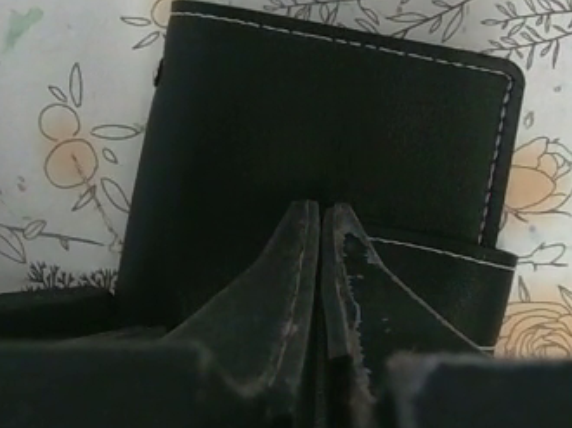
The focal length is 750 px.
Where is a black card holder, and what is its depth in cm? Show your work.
Location: (305, 113)
Opposite edges: (141, 158), (499, 221)
Apparent span = √((499 − 141)² + (221 − 158)²) = 364 px
Actual span ≈ 7.9 cm
Depth = focal length × actual span / apparent span = 750 × 7.9 / 364 = 16.3 cm
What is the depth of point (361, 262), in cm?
11.1
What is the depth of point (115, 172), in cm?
17.2
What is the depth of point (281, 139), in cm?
16.0
